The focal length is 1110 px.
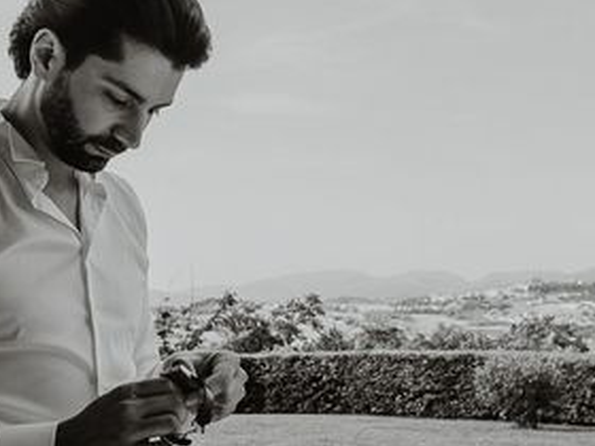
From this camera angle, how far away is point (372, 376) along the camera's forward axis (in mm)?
19693

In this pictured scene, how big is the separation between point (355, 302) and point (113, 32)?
22.5 meters

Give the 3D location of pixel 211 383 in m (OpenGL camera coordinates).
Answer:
(-0.14, -0.27, -1.84)

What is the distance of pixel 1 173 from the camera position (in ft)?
6.15

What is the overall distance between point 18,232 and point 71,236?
12cm

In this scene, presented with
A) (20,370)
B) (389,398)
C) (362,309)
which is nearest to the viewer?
(20,370)

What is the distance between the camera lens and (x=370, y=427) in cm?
1665

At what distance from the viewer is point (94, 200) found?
212 cm

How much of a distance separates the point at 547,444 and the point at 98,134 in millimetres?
13329

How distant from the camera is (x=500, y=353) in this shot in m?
18.4

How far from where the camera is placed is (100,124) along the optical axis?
1.94 meters

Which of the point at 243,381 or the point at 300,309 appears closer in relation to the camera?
the point at 243,381

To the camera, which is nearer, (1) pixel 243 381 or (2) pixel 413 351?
(1) pixel 243 381

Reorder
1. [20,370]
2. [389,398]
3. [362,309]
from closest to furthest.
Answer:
1. [20,370]
2. [389,398]
3. [362,309]

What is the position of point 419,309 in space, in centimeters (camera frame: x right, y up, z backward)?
(265, -187, -2404)

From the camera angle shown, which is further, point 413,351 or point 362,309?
point 362,309

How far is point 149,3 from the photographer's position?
1904mm

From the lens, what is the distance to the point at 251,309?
2244 cm

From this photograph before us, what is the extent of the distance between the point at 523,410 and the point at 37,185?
51.2ft

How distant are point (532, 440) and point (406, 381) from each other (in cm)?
469

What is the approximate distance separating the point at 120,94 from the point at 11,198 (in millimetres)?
257

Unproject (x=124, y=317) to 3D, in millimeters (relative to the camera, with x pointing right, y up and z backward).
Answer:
(-320, -175, -2066)

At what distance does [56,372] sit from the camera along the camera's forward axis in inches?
72.9
